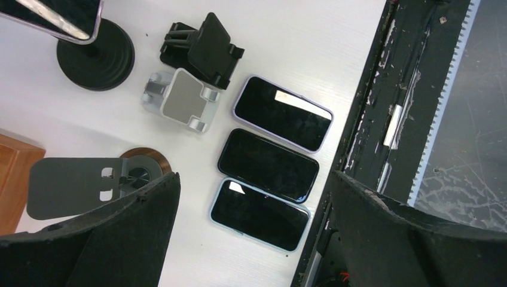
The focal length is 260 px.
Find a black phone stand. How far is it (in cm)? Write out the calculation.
Location: (95, 63)
Edges: (65, 74), (132, 41)
Apparent size = √((132 − 65)² + (74 − 41)²) = 75 px
True size ≈ 11.2 cm
Distance = focal length × true size / apparent size = 260 × 11.2 / 75 = 38.8 cm
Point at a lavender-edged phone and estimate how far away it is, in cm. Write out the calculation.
Location: (271, 109)
Edges: (240, 93), (326, 134)
Apparent size = √((326 − 240)² + (134 − 93)²) = 95 px
True size ≈ 14.9 cm
Distance = focal length × true size / apparent size = 260 × 14.9 / 95 = 40.8 cm
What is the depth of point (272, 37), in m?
0.415
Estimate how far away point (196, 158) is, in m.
0.409
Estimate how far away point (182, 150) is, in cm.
40.8
